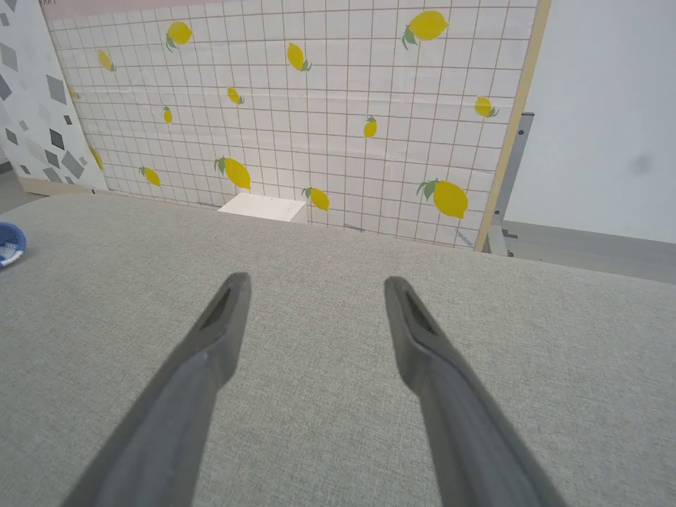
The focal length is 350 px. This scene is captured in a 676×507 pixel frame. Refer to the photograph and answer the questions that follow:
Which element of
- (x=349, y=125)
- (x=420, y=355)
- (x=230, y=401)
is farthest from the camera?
(x=349, y=125)

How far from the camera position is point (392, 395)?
0.23 metres

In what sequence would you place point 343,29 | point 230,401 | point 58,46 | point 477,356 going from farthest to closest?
1. point 58,46
2. point 343,29
3. point 477,356
4. point 230,401

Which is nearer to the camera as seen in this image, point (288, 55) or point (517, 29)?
point (517, 29)

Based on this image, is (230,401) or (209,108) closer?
(230,401)

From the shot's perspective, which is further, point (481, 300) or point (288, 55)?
point (288, 55)

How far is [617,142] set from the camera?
857 millimetres

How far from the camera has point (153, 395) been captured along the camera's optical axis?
66mm

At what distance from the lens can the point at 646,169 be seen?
869 mm

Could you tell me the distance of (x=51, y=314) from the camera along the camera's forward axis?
28.2 cm

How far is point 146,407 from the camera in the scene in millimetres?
63

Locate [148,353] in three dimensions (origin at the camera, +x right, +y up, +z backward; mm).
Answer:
(-142, -75, -250)

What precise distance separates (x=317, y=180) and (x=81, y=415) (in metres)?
0.79

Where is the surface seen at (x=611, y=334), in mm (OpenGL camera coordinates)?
(214, -63, -289)

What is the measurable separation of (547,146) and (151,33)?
40.77 inches

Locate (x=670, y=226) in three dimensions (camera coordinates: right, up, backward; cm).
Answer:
(82.9, 6.8, -91.9)

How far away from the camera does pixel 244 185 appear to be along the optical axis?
1.01 meters

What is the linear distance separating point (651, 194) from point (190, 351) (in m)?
1.15

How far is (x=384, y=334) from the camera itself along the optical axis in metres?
0.28

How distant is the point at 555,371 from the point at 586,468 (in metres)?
0.07

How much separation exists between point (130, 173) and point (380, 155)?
84.9 centimetres

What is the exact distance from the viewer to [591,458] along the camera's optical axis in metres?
0.20

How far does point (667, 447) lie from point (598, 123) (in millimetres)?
866
